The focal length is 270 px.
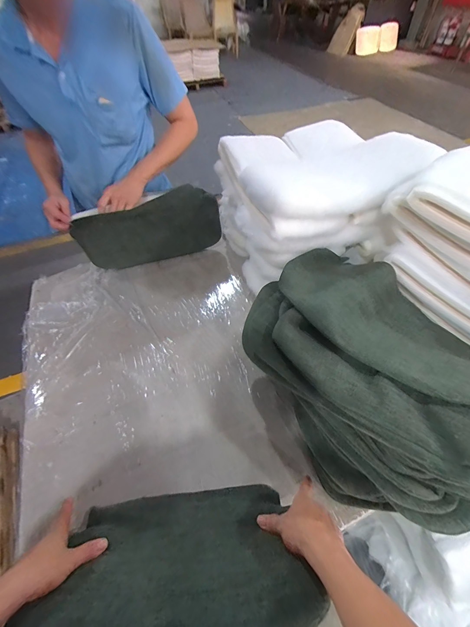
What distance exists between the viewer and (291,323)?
0.565 metres

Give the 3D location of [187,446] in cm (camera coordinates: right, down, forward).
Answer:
(-10.7, 30.5, 62.3)

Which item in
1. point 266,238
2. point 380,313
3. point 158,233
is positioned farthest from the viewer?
point 158,233

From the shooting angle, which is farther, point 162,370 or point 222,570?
point 162,370

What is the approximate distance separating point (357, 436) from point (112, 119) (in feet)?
2.997

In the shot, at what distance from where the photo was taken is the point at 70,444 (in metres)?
0.628

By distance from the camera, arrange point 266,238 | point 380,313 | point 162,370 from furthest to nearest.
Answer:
point 162,370 → point 266,238 → point 380,313

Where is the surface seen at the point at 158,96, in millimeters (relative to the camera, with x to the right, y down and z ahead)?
(-213, -601, 754)

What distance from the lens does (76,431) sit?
643 mm

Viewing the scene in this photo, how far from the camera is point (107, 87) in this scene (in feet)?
2.208

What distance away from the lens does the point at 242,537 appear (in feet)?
1.528

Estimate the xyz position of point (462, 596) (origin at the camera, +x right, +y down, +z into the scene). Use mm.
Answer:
(633, 788, 760)

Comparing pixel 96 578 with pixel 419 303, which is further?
pixel 419 303

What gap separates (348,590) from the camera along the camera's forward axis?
1.039 ft

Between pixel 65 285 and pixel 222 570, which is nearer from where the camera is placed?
pixel 222 570

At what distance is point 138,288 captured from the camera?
915 mm

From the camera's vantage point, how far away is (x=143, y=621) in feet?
1.150

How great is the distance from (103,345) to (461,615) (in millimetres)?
1343

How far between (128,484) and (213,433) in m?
0.204

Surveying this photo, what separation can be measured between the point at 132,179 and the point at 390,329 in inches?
30.52

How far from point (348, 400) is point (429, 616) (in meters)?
0.959

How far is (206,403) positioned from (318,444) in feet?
0.902

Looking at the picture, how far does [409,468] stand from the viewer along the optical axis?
1.479 ft
